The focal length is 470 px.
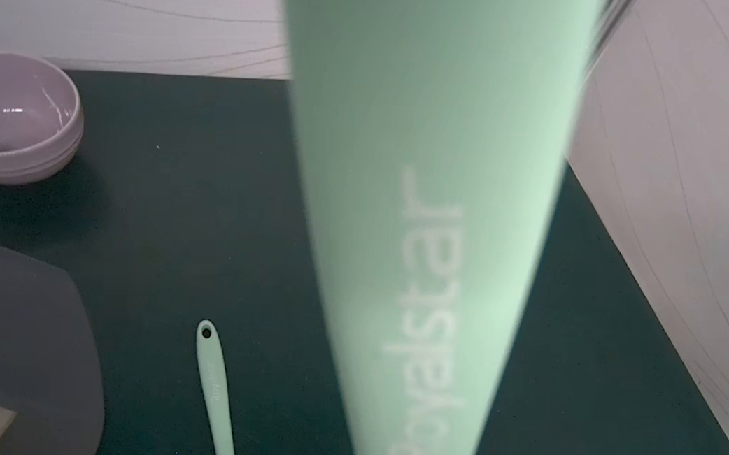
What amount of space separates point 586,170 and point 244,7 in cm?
50.9

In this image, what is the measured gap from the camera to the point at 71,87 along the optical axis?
45.1cm

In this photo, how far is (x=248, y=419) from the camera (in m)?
0.377

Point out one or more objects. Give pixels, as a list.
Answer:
- spatula (436, 247)

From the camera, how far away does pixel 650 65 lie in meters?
0.603

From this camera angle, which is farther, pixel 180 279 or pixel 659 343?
pixel 659 343

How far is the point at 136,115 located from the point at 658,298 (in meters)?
0.651

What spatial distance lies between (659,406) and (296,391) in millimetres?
389

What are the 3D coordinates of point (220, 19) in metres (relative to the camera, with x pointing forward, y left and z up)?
(0.558, 0.152, 0.206)

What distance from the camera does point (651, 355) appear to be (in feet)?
1.654

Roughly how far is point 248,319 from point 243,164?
17.2cm

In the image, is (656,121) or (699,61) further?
(656,121)

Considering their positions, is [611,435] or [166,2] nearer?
[611,435]

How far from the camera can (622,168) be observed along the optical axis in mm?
643

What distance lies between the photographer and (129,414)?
14.27 inches

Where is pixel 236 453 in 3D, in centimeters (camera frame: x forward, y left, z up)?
(36.0, 9.8, -16.7)

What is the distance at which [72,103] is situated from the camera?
0.450 m

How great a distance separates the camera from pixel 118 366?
38.1 centimetres
